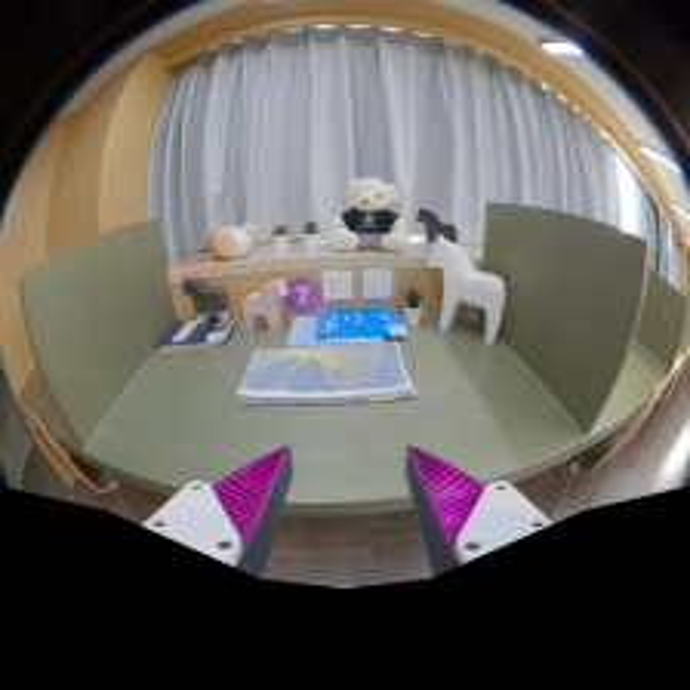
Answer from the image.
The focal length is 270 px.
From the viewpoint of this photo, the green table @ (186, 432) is 41.5 centimetres away.
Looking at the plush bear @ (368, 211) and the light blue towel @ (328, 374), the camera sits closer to the light blue towel.
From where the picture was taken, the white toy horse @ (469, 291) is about 66.2 centimetres away.
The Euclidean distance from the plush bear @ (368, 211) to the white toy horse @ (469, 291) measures 38.2 centimetres.
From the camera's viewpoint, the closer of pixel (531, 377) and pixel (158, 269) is pixel (531, 377).
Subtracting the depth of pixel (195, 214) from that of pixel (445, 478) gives -90.8 centimetres.
